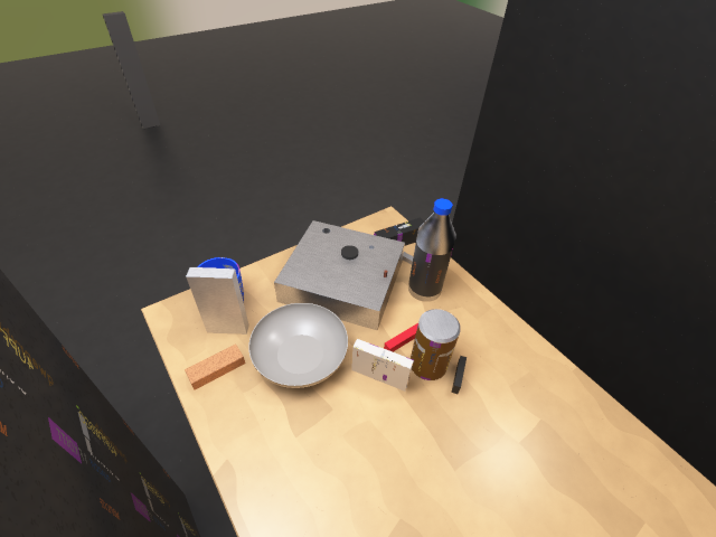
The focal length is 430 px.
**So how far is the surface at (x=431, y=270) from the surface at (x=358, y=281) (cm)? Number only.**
13.8

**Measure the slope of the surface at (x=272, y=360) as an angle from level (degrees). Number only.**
23

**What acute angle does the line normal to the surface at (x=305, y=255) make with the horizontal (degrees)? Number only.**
90

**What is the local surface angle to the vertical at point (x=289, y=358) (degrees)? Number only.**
90

